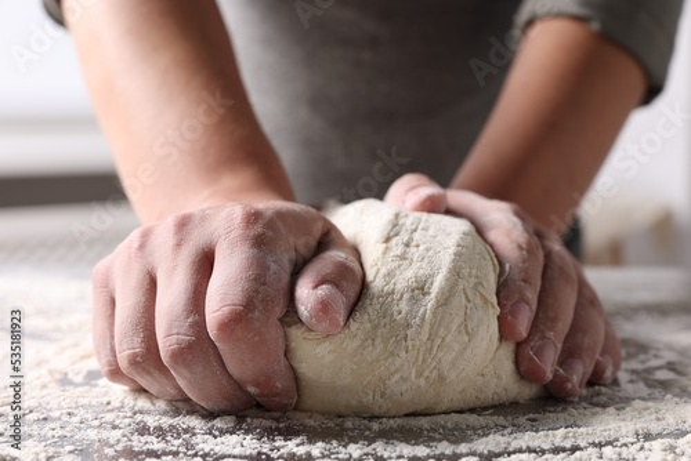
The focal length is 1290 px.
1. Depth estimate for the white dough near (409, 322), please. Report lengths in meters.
about 0.518 m
